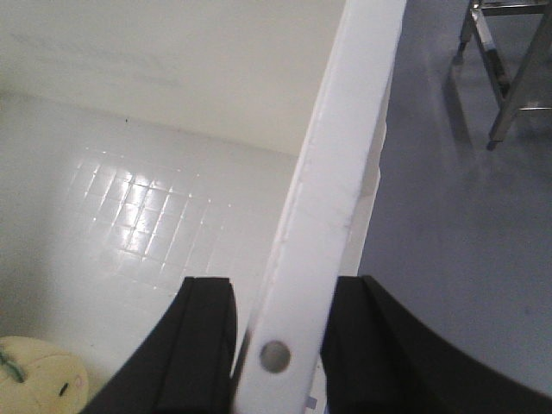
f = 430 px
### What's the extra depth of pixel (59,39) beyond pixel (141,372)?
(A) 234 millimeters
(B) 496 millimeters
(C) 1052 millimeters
(A) 234 millimeters

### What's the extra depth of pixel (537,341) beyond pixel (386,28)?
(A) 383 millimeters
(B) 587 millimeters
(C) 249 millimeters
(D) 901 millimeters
(D) 901 millimeters

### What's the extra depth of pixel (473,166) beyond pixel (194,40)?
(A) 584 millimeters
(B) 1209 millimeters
(B) 1209 millimeters

